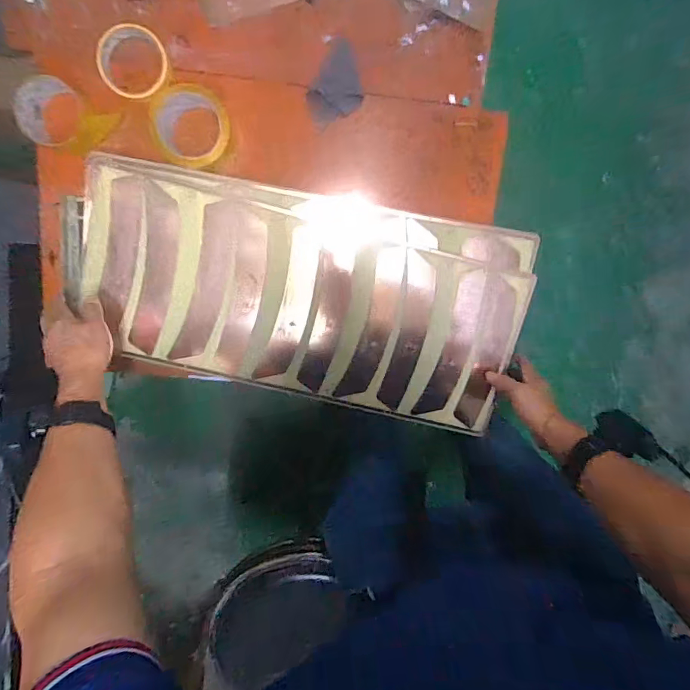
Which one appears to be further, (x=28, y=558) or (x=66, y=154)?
(x=66, y=154)

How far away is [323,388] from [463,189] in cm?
36.4

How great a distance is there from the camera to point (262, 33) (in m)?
0.60

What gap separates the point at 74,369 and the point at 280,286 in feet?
0.90

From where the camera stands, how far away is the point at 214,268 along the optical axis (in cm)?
62.0

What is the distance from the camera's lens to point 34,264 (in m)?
0.63

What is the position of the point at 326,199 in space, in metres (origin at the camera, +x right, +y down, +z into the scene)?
(-0.027, -0.208, 0.630)

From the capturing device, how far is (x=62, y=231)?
62.5 cm

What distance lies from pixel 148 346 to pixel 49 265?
194 mm

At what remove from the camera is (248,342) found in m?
0.64

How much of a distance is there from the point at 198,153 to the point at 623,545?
2.201 feet

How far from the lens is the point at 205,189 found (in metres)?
0.59

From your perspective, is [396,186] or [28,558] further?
[396,186]

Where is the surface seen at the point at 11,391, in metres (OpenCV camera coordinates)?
(-0.467, 0.066, 0.618)

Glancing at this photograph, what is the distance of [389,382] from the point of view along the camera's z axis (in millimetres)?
665

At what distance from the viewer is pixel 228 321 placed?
634 mm

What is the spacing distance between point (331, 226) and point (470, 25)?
328 mm

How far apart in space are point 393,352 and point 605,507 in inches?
12.54

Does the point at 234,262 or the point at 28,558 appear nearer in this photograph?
the point at 28,558

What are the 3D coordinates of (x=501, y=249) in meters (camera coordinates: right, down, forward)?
(0.225, -0.137, 0.632)

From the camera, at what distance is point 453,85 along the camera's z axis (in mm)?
622
